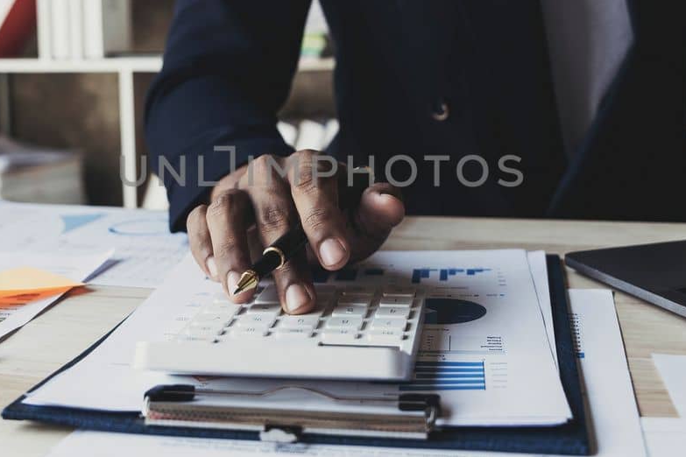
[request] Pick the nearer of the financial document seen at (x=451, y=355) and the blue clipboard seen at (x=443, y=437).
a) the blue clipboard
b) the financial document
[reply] a
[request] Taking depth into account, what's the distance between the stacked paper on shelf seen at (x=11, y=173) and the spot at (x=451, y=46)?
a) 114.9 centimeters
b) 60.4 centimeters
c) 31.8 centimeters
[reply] a
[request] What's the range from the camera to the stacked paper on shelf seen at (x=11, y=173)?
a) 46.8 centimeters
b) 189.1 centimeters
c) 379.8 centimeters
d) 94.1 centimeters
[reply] b
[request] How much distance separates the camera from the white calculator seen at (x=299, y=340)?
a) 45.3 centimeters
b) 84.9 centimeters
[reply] a
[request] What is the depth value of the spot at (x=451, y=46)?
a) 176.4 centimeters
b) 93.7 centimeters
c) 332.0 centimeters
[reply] b
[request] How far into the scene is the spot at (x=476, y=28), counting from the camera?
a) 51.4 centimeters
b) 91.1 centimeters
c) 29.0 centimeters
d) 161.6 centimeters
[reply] b
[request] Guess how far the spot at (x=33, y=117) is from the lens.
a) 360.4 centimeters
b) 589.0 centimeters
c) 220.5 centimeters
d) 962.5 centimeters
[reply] c
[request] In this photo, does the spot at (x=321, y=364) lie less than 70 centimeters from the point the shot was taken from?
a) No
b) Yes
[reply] b
